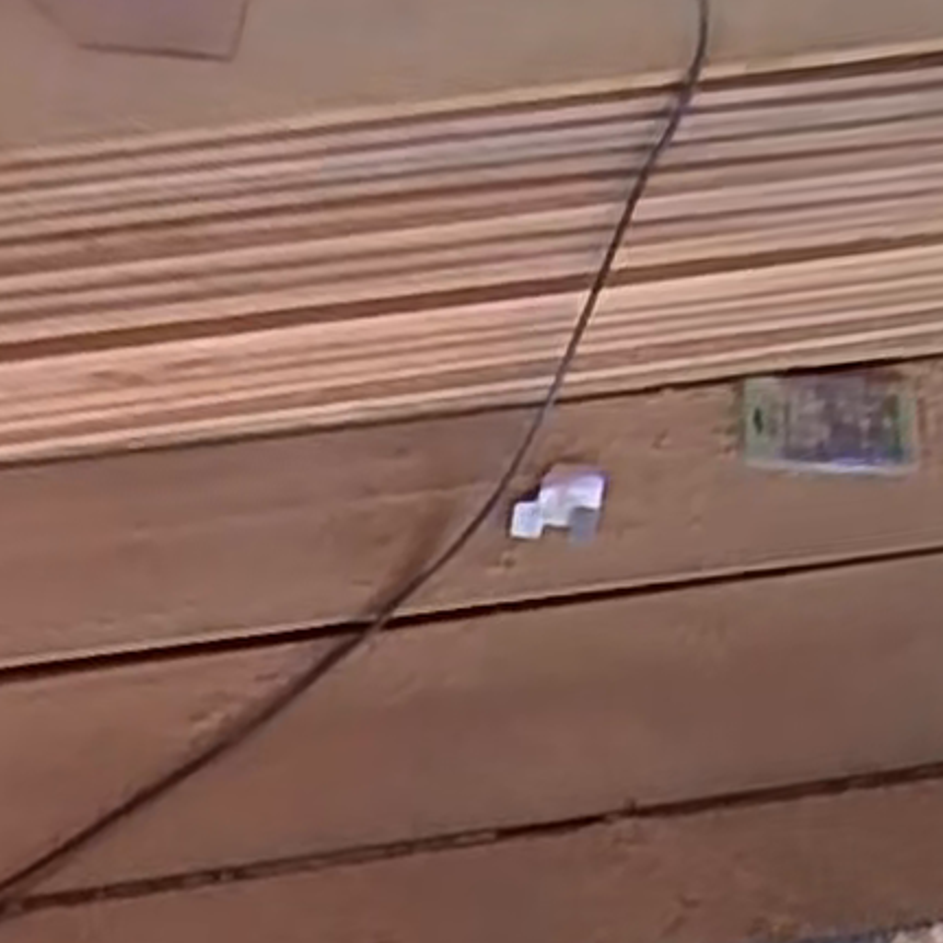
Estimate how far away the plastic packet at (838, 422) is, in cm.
150.6
